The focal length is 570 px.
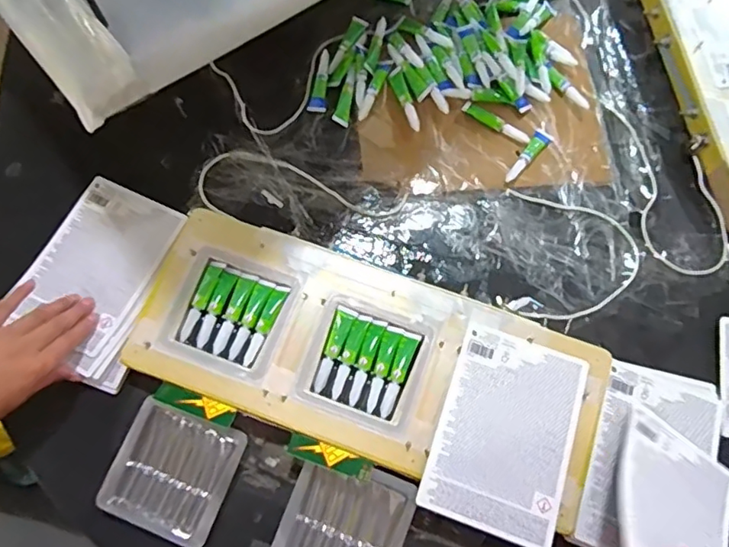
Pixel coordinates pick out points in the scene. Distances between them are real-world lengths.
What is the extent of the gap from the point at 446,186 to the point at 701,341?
300 mm

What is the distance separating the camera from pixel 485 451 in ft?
1.618

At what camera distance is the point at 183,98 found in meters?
0.647

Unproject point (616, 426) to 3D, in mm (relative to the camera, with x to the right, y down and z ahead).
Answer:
(230, 140, 521)

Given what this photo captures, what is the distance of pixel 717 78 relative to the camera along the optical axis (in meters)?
0.630

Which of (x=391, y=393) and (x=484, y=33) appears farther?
(x=484, y=33)

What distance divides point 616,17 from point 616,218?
0.892 ft

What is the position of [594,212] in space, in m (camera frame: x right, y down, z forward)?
(0.247, -0.065, 0.614)

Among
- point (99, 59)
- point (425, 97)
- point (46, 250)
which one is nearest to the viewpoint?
point (99, 59)

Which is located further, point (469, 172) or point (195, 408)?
point (469, 172)

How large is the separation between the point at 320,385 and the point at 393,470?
9.8cm

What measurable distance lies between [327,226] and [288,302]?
0.350 feet

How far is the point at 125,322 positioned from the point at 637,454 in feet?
1.585

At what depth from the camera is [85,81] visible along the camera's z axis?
0.472m

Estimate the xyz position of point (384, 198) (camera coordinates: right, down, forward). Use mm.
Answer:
(21, -81, 611)

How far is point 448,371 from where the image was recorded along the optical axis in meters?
0.519

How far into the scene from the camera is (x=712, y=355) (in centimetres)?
56.5

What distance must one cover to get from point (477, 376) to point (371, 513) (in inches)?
6.01

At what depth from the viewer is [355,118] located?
0.635m

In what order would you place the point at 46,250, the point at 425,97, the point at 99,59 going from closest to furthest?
the point at 99,59 < the point at 46,250 < the point at 425,97

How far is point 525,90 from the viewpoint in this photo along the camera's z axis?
63.2 cm

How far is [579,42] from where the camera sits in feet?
2.238
